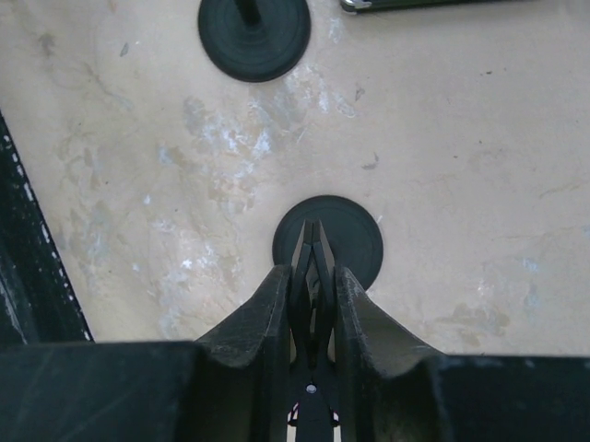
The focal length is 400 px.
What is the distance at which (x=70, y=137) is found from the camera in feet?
1.37

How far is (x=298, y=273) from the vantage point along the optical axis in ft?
0.41

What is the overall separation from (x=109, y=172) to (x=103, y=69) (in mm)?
103

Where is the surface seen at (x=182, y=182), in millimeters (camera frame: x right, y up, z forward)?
(-112, 38, 412)

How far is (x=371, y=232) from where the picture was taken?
1.275 ft

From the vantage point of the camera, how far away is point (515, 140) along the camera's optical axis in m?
0.39

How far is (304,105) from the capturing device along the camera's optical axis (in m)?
0.40

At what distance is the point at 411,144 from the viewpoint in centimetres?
39.4

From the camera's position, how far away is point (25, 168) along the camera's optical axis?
42.2 cm

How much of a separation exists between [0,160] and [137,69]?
0.17 meters

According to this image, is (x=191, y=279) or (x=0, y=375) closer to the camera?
(x=0, y=375)

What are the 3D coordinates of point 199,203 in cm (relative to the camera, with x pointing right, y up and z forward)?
(-9.6, 1.7, 41.2)

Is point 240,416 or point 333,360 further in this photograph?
point 333,360

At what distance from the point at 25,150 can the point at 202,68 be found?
200mm

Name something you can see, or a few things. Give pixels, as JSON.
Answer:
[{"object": "black clip", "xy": [301, 256]}]

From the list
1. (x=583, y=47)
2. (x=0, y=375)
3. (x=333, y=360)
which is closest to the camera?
(x=0, y=375)

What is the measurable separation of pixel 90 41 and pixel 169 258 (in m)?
0.23

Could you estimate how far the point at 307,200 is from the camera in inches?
15.86
